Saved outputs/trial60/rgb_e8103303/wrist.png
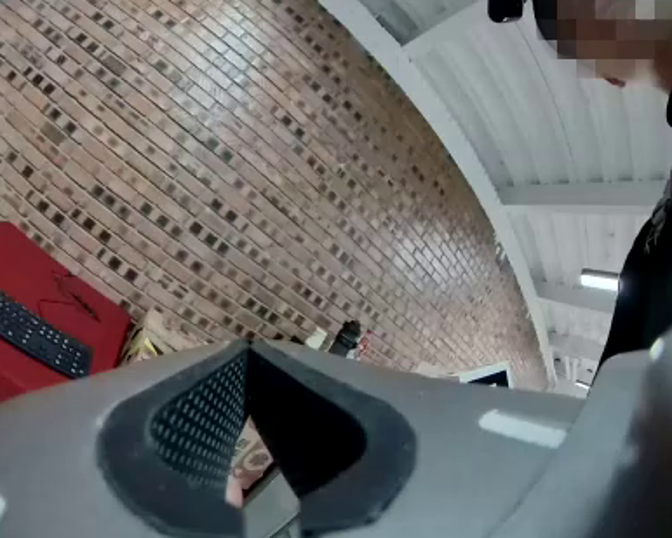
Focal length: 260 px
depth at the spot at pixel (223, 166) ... 91.6 centimeters
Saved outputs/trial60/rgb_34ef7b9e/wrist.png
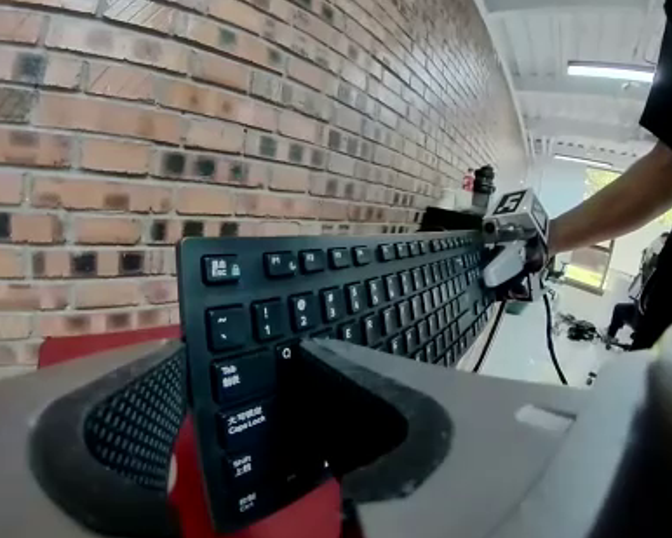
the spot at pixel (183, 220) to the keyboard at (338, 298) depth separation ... 27.8 centimeters
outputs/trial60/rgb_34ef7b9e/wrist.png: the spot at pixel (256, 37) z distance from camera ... 36.9 centimeters
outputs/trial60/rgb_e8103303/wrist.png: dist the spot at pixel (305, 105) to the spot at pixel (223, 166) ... 49.9 centimeters
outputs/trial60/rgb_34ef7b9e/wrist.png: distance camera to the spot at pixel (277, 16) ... 38.1 centimeters
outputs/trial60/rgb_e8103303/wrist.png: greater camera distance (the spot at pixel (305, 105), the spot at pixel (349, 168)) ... the spot at pixel (349, 168)
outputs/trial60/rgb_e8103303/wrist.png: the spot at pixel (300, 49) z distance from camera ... 99.2 centimeters
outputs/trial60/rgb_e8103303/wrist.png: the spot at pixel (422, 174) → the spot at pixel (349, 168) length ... 56.6 centimeters
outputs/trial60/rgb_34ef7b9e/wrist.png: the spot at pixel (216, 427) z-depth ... 8.8 centimeters
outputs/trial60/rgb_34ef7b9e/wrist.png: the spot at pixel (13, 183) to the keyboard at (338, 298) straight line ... 45.5 centimeters
